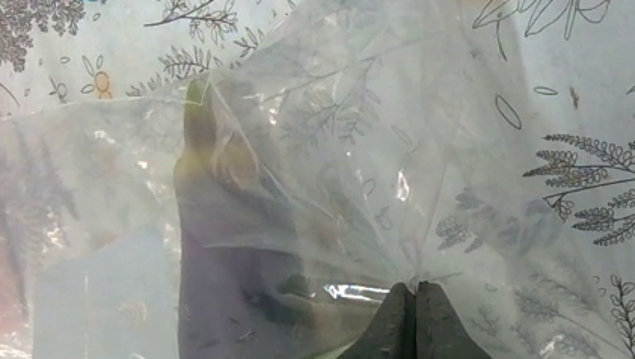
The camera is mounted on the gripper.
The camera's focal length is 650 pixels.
Question: What is the depth value of pixel column 293, row 95 (millimetres)?
Answer: 242

Question: What is the depth value of pixel column 484, row 14 (millimetres)?
Answer: 198

Question: What is the depth value of pixel column 585, row 225 (millimetres)?
Answer: 188

Question: What is the depth value of pixel column 184, row 113 (millimetres)?
Answer: 278

